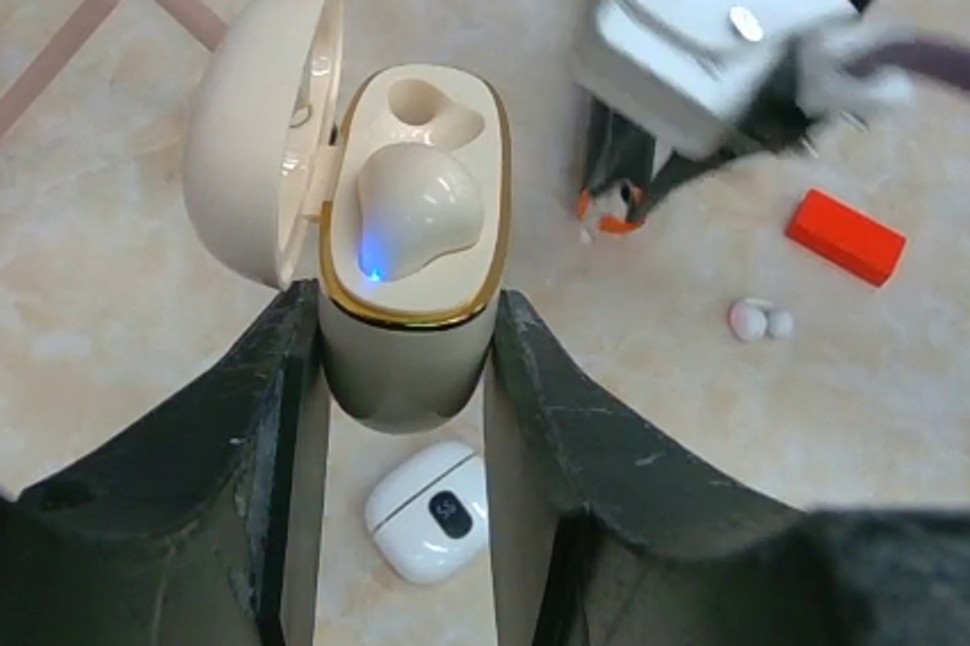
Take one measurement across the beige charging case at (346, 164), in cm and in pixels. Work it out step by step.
True span ≈ 4.8 cm
Endpoints: (230, 28), (489, 332)
Apparent span = √((489 − 230)² + (332 − 28)²) = 399 px
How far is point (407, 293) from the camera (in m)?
0.112
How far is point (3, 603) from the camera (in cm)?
4.0
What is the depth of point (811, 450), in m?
0.426
